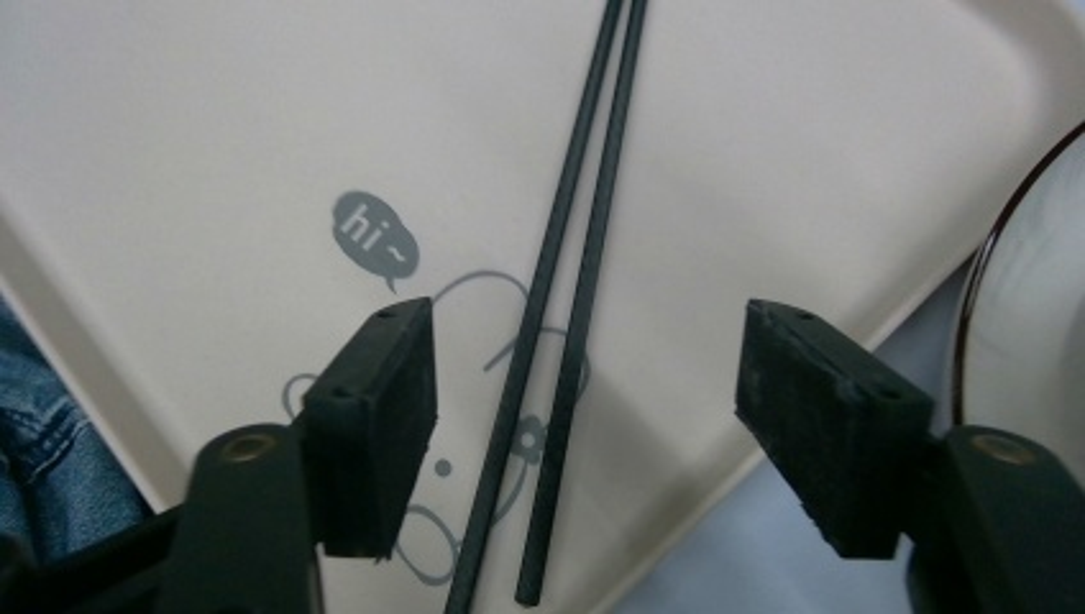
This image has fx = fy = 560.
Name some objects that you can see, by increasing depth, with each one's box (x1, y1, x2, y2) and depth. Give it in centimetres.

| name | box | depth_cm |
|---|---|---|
| black chopstick | [517, 0, 647, 606] | 14.0 |
| black chopstick | [445, 0, 622, 614] | 14.2 |
| white tray | [0, 0, 1085, 611] | 16.6 |

